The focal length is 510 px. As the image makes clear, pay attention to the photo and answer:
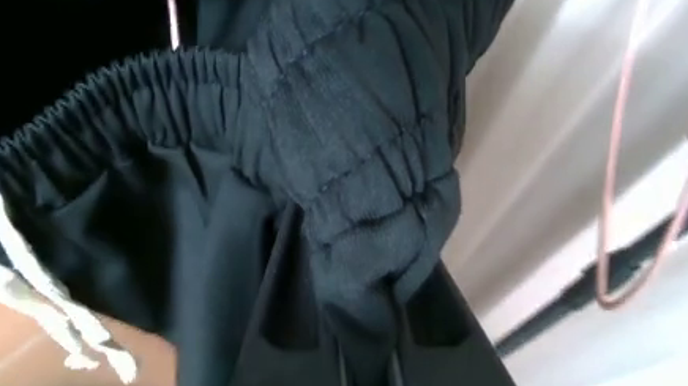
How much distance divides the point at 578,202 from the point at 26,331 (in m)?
1.103

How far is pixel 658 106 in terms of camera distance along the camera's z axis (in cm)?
62.1

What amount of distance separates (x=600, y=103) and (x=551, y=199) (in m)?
0.208

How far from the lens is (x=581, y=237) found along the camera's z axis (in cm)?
83.3

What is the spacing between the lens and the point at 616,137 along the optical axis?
0.683 metres

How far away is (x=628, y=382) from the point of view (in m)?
0.950

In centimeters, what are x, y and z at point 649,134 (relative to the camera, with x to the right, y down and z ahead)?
(37.7, -7.2, 65.3)

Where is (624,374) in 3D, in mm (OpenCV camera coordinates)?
(513, 334, 950)

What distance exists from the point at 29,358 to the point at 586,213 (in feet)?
3.595

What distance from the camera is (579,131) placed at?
712 mm

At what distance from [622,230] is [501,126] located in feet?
0.751

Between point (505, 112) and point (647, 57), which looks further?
point (505, 112)

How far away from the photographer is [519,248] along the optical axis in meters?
0.954

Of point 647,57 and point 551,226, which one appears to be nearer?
point 647,57

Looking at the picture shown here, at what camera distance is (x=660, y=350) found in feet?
2.813

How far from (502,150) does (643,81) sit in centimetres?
24.6

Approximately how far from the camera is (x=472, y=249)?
1.054 metres

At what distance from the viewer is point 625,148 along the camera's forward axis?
0.682 m

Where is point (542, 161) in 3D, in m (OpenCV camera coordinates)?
(0.297, -0.047, 0.787)

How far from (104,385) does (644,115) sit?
1.060 metres
